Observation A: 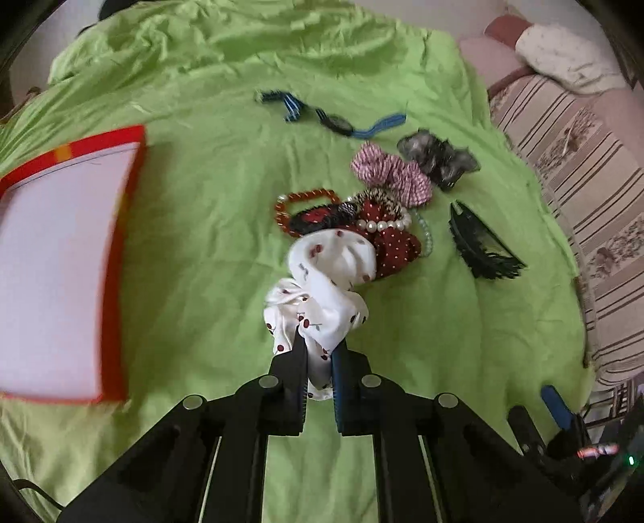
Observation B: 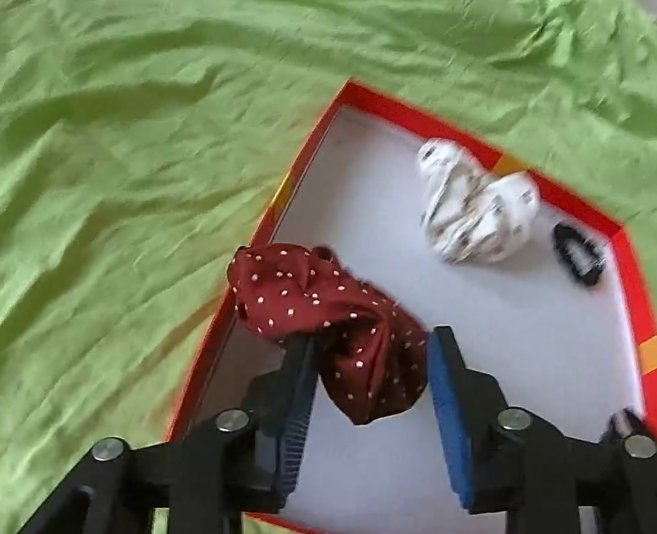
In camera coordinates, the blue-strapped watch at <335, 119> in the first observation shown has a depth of 298 millimeters.
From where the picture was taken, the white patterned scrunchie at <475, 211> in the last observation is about 222 millimeters away.
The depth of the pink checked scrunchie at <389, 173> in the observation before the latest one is 233 millimeters.
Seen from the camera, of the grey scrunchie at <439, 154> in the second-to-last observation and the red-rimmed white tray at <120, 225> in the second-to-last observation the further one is the grey scrunchie.
